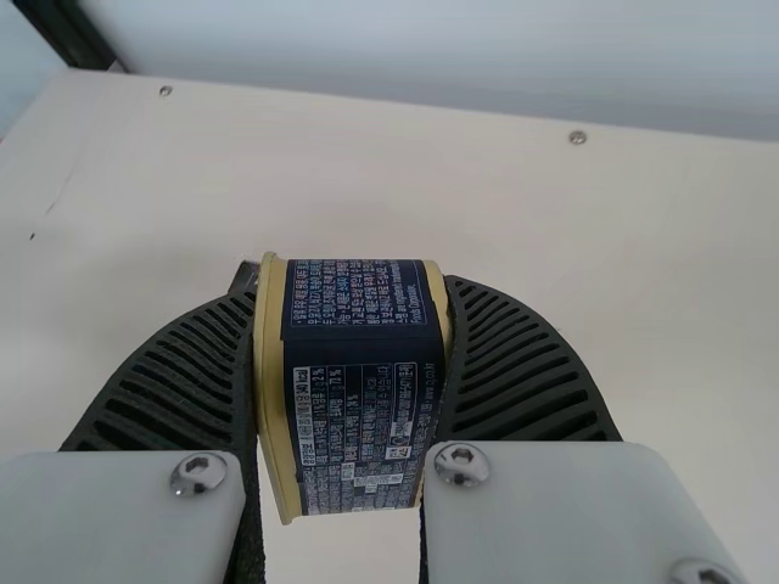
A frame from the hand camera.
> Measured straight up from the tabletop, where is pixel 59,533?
Around 11 inches.
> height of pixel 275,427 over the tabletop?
Around 9 inches.
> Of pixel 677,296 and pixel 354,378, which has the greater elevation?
Pixel 354,378.
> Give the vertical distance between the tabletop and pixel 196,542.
Around 11 inches.
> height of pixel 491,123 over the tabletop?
Around 0 inches.
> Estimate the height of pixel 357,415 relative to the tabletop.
Around 9 inches.
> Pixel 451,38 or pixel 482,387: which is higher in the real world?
Pixel 482,387.
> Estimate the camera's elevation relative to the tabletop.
Around 13 inches.
